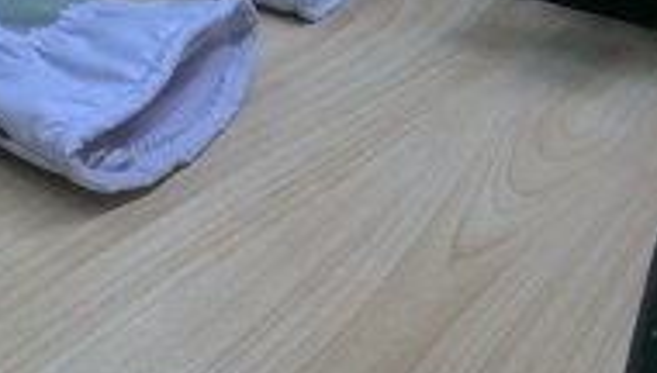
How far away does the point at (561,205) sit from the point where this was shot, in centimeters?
25.3 cm.
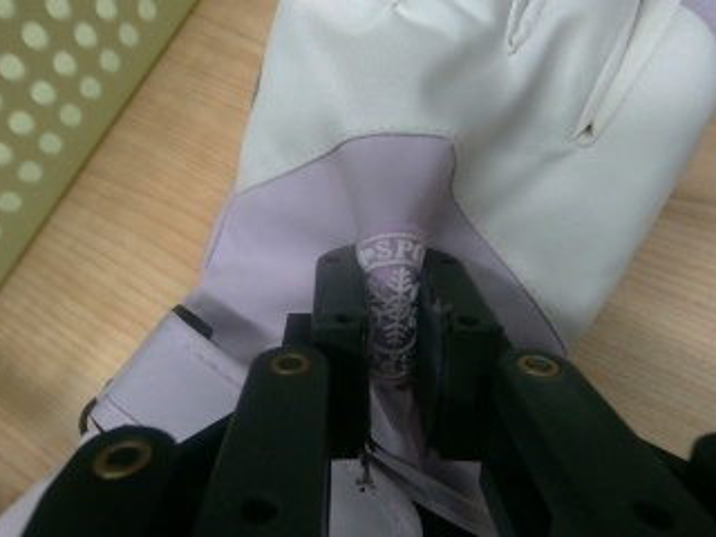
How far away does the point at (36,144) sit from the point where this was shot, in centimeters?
19.6 cm.
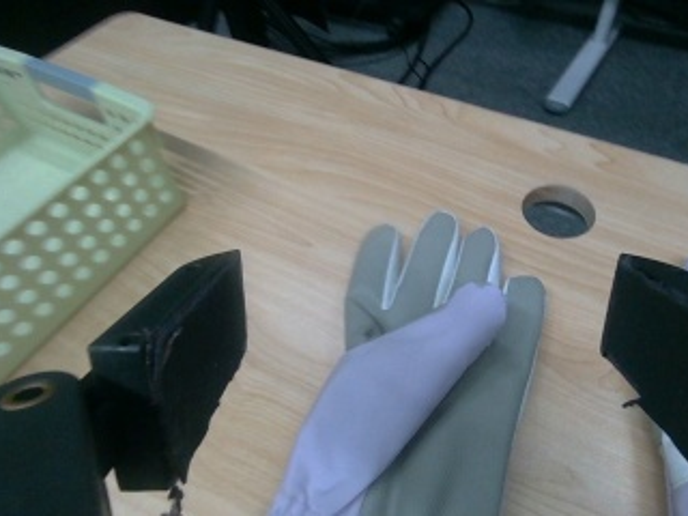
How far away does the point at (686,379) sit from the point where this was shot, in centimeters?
6.8 cm.
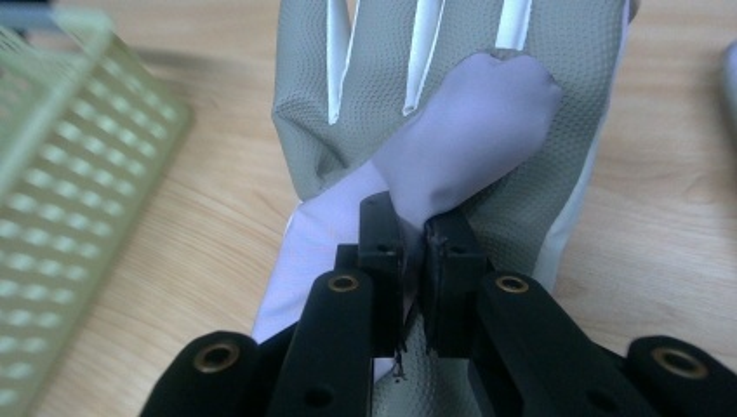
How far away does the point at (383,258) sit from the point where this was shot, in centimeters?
7.8 cm.
